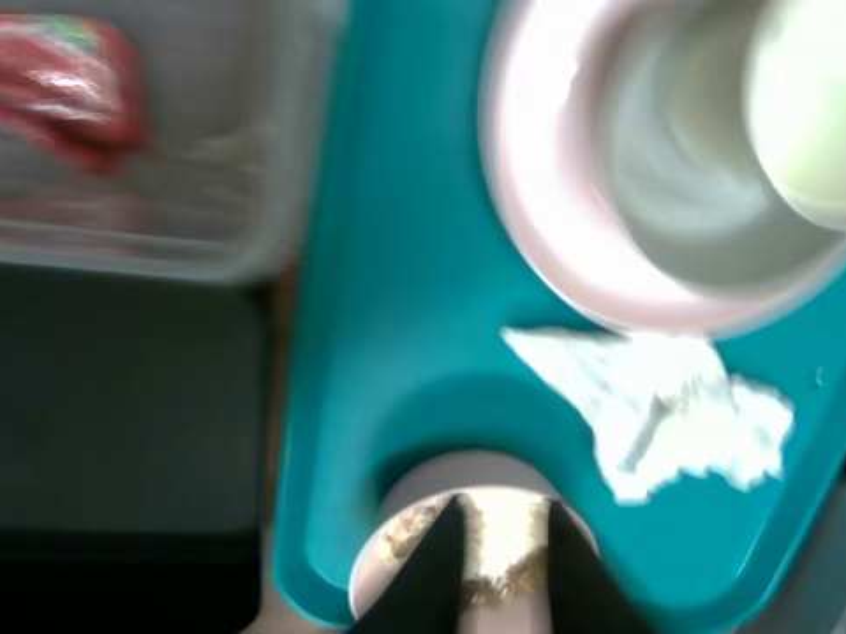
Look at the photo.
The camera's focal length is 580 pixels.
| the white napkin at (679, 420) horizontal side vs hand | right |
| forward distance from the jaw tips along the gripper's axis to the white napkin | 17.0 cm |
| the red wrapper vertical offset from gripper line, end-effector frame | 6.3 cm up |
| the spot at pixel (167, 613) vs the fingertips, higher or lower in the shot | lower |
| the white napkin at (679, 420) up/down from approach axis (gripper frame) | 10.4 cm down |
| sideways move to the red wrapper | 16.9 cm left |
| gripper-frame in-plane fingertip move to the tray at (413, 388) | 4.5 cm left, 8.2 cm down |
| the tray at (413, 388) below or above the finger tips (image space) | above |
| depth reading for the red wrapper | 20.4 cm |
